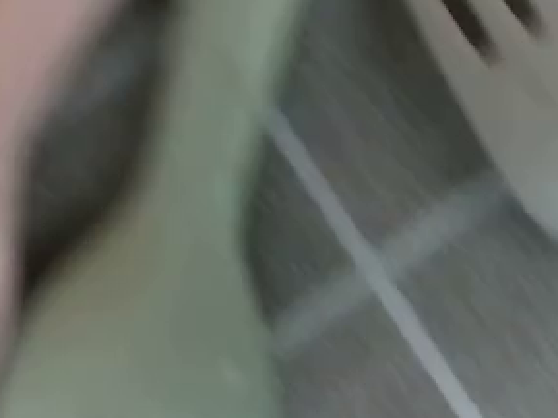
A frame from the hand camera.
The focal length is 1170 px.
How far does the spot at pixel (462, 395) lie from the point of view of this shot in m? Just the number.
0.159
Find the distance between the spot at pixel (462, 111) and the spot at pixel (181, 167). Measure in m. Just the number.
0.038
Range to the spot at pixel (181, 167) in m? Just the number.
0.151
